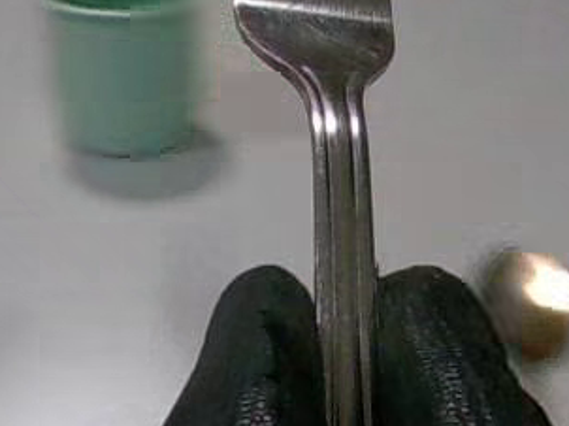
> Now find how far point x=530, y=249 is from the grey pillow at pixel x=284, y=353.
I don't see the grey pillow anywhere in the frame.
> Point to a fork.
x=325, y=29
